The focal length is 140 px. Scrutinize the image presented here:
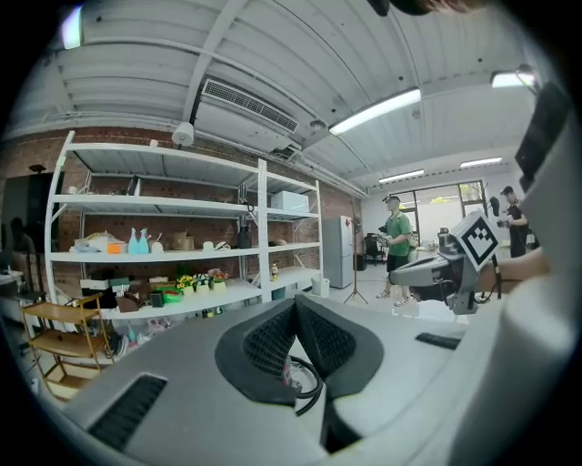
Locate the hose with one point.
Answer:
(308, 376)

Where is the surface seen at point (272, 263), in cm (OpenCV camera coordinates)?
(-33.4, 52.0, 223.3)

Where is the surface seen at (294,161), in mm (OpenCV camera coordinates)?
(29, -1288, 2357)

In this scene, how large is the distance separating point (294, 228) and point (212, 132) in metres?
2.00

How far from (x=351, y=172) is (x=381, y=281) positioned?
9.886 ft

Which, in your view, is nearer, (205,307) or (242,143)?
(205,307)

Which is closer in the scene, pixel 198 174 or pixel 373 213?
pixel 198 174

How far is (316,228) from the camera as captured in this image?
10.113 ft

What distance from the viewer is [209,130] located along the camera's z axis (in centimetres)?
141.4

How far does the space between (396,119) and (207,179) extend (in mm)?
2946

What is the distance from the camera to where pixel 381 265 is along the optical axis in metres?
4.35

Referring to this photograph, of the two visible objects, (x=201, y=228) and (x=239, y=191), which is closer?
(x=201, y=228)

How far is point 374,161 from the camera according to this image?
2.97 metres

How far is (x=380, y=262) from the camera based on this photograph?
15.312ft

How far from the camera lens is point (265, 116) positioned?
1.37 metres

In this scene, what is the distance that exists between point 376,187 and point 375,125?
3.60 metres

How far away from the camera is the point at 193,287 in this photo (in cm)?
116.0

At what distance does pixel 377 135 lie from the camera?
78.65 inches
